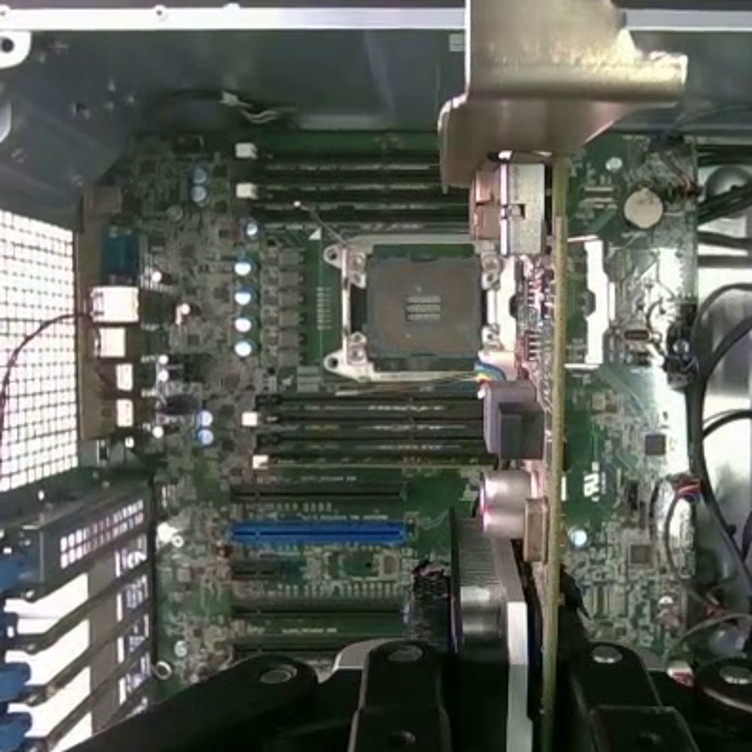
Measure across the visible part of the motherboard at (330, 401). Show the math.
True size ≈ 29.8 cm
Edge pixels: (101, 417), (684, 377)
Apparent size = √((684 - 101)² + (417 - 377)²) = 584 px
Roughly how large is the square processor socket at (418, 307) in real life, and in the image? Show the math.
True size ≈ 5.9 cm
Edge pixels: (368, 307), (482, 307)
Apparent size = 482 - 368 = 114 px
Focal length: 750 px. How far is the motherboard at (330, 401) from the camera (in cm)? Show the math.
Distance from the camera = focal length · true size / apparent size = 750 · 29.8 / 584 = 38.3 cm
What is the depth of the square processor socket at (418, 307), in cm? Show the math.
Distance from the camera = focal length · true size / apparent size = 750 · 5.9 / 114 = 38.8 cm
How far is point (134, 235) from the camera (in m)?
0.385
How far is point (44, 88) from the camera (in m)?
0.271
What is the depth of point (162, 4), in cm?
23.8
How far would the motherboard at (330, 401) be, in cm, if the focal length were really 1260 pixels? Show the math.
Distance from the camera = focal length · true size / apparent size = 1260 · 29.8 / 584 = 64.3 cm
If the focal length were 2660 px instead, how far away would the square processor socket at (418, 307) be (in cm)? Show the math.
Distance from the camera = focal length · true size / apparent size = 2660 · 5.9 / 114 = 137.7 cm
